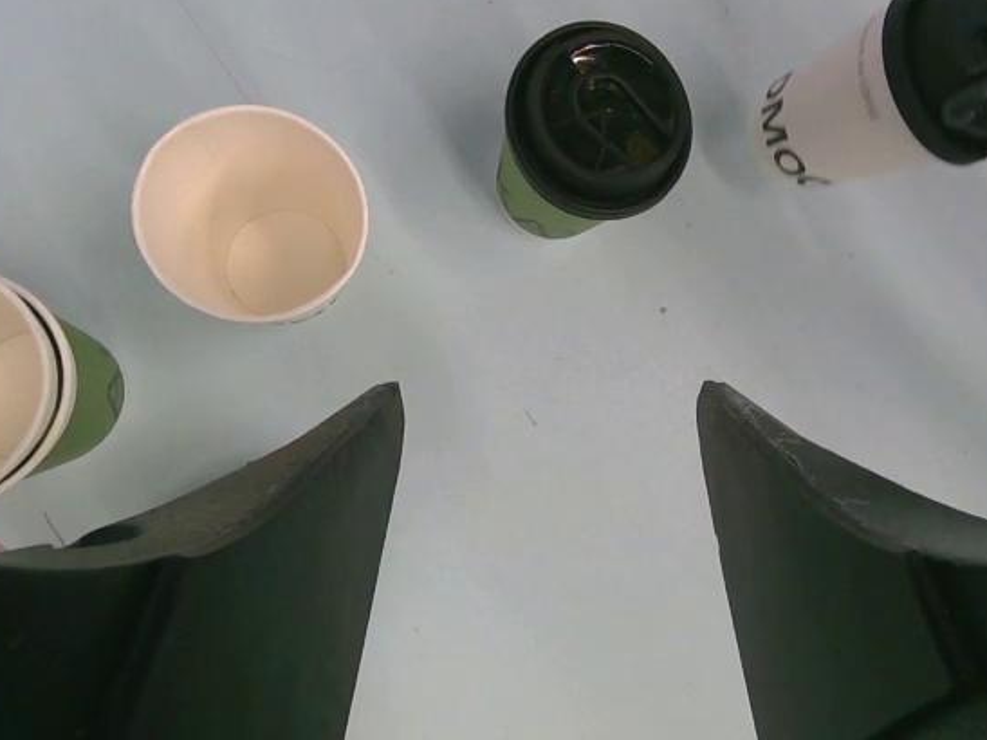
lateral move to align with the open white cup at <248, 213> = 15.9 cm to the left
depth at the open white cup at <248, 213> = 36.5 cm
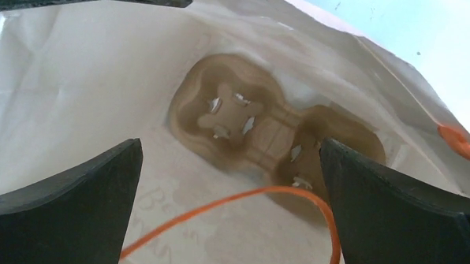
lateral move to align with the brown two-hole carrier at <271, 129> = 4.5 cm to the right
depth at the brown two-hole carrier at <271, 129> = 34.9 cm
